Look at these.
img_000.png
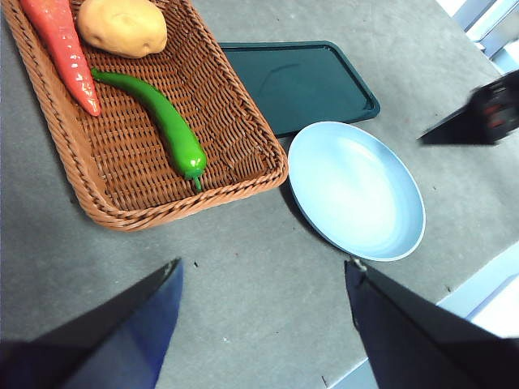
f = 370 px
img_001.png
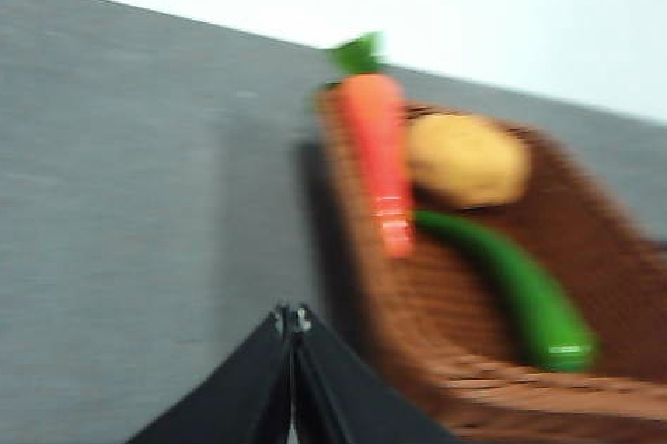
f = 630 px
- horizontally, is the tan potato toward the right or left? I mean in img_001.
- Right
